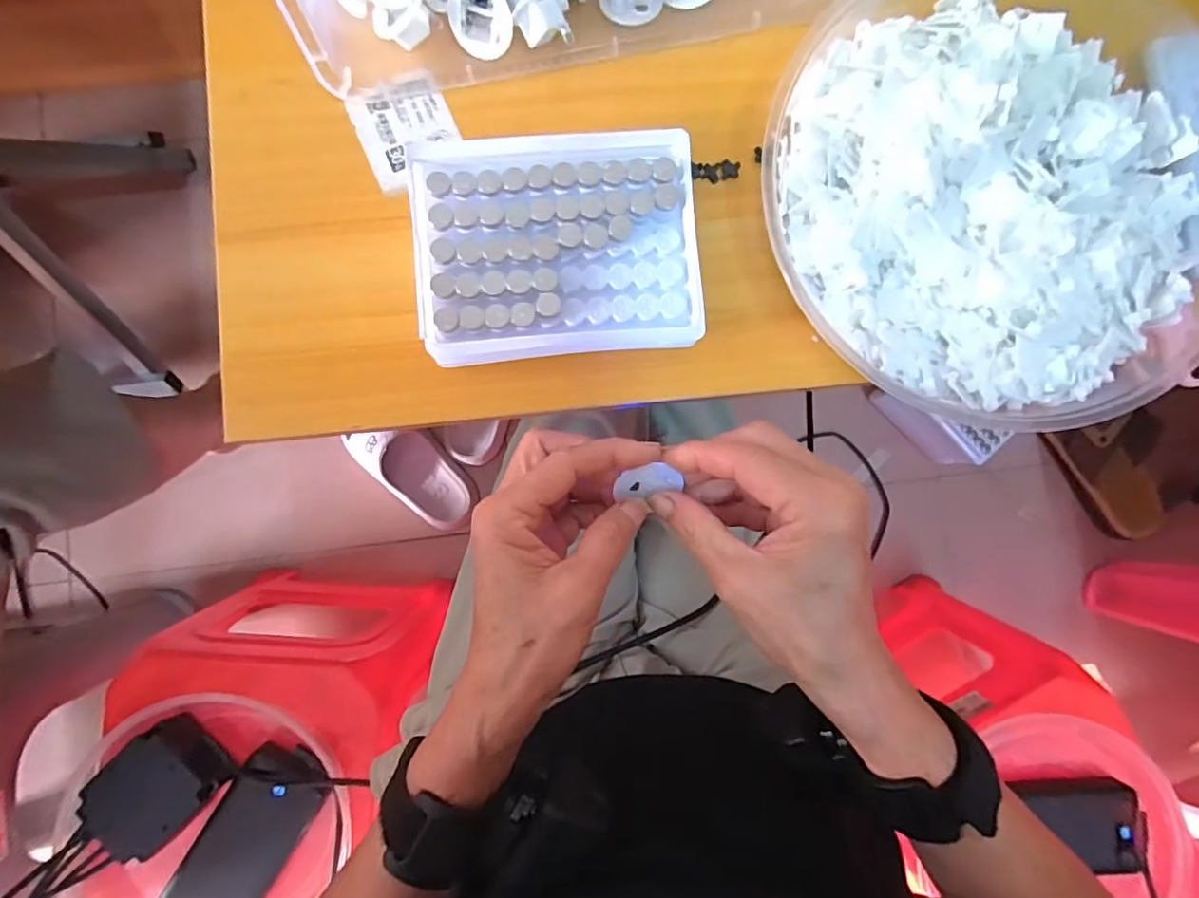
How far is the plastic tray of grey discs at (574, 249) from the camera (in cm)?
27.3
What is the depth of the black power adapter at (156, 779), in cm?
45.0
